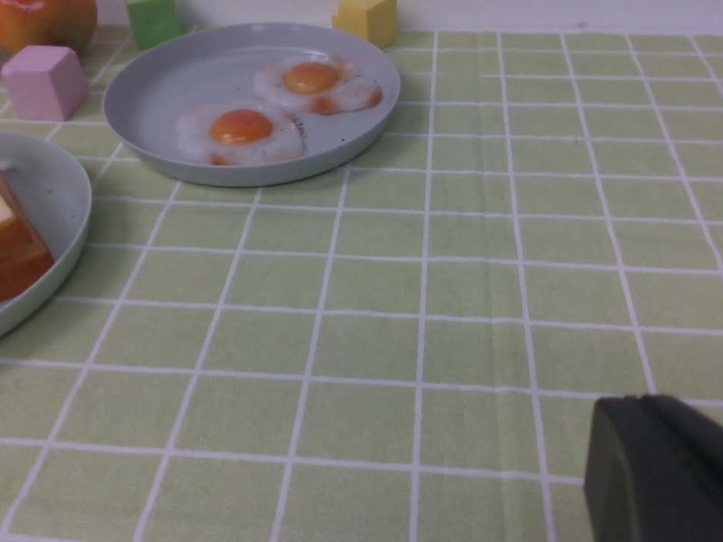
Question: i need the depth for the spot at pixel (180, 387)
A. 5.4 cm
B. 16.6 cm
C. 9.5 cm
D. 28.9 cm
Answer: D. 28.9 cm

Question: i need the depth for the spot at pixel (476, 336)
A. 62.4 cm
B. 30.7 cm
C. 127.0 cm
Answer: B. 30.7 cm

Question: i need the depth for the spot at pixel (246, 317)
A. 45.4 cm
B. 31.8 cm
Answer: B. 31.8 cm

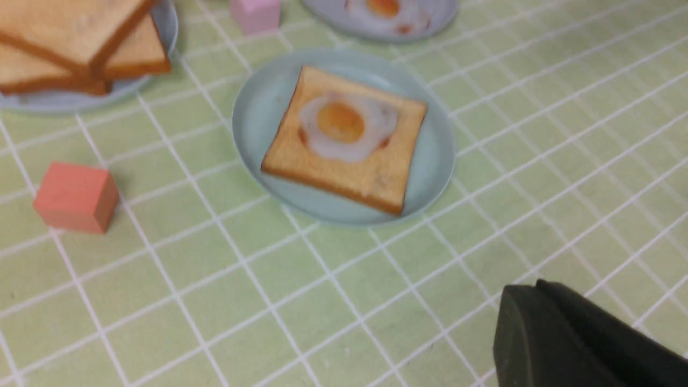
Question: i need the depth for the spot at pixel (370, 133)
A. 75.6 cm
B. 21.2 cm
C. 11.3 cm
D. 40.1 cm
Answer: D. 40.1 cm

Question: i need the depth for the spot at pixel (442, 42)
A. 16.4 cm
B. 51.3 cm
C. 9.3 cm
D. 29.0 cm
Answer: B. 51.3 cm

Question: i need the depth for the spot at pixel (129, 143)
A. 37.6 cm
B. 4.6 cm
C. 18.7 cm
D. 9.3 cm
Answer: A. 37.6 cm

